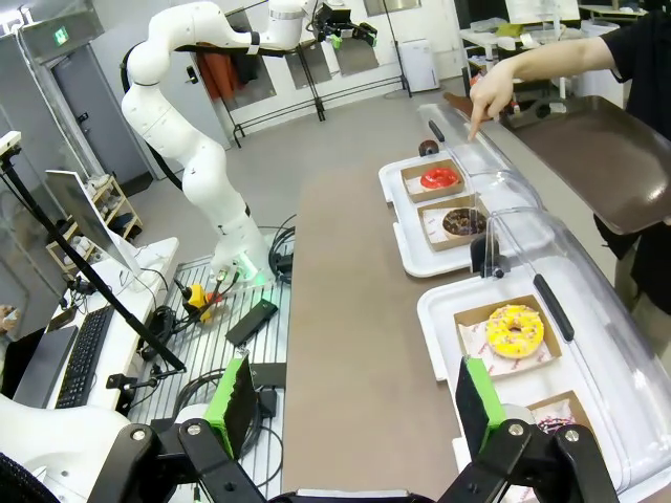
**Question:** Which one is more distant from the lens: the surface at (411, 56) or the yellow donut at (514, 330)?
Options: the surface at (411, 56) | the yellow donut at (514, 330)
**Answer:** the surface at (411, 56)

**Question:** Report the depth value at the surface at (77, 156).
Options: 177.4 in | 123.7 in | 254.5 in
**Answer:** 123.7 in

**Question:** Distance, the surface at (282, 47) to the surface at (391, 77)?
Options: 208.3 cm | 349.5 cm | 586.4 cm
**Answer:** 349.5 cm

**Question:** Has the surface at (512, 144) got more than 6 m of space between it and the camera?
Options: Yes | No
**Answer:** No

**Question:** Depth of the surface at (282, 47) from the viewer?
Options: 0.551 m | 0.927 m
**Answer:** 0.927 m

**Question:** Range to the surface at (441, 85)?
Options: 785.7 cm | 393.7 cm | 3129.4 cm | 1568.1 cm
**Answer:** 393.7 cm

